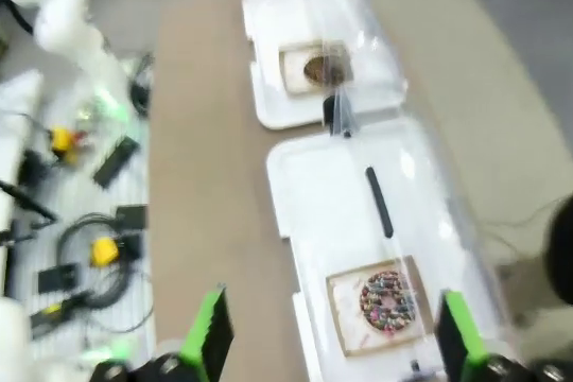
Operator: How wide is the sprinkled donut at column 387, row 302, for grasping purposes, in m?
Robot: It measures about 0.079 m.
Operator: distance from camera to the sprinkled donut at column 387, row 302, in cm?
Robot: Its depth is about 57.6 cm.
